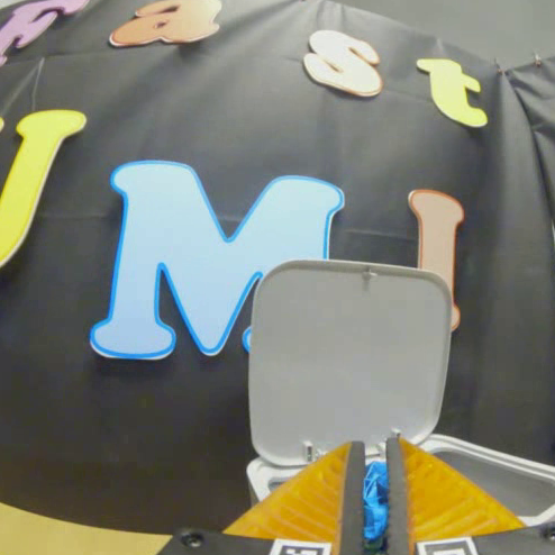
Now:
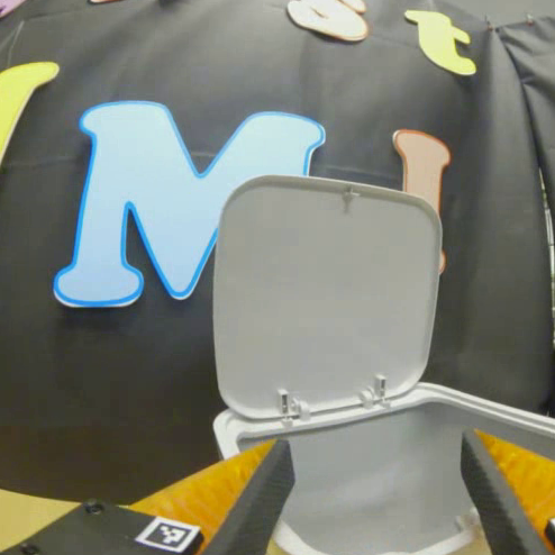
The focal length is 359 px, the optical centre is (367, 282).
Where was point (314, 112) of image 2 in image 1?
[333, 174]
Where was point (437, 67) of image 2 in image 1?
[449, 120]
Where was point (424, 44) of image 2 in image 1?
[436, 96]
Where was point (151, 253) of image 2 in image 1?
[182, 312]
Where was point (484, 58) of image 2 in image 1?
[495, 106]
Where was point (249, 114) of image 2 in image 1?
[273, 177]
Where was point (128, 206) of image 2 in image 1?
[161, 266]
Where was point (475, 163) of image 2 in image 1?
[489, 216]
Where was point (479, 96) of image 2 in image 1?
[491, 145]
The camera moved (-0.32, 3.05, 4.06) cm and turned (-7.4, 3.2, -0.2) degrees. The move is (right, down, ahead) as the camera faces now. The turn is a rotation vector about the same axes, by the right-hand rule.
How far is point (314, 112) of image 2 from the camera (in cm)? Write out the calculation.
Match in image 1: (333, 174)
Lens distortion: too large to triangulate
Depth by eye ~ 57.1 cm
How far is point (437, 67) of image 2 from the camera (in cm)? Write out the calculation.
Match in image 1: (449, 120)
Lens distortion: too large to triangulate
Depth by eye ~ 75.5 cm
